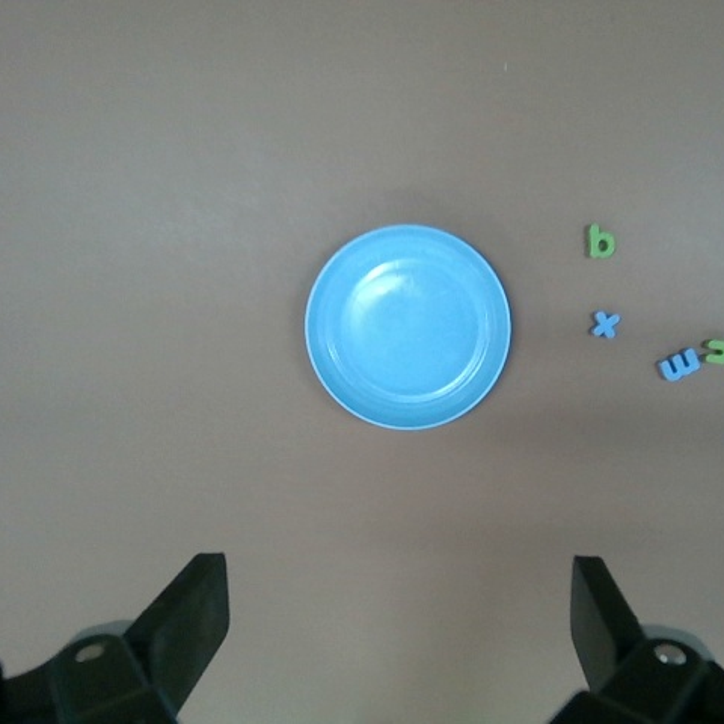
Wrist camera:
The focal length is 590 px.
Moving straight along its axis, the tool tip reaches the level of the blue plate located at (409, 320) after 0.430 m.
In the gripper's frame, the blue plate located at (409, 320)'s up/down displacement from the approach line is 0.073 m up.
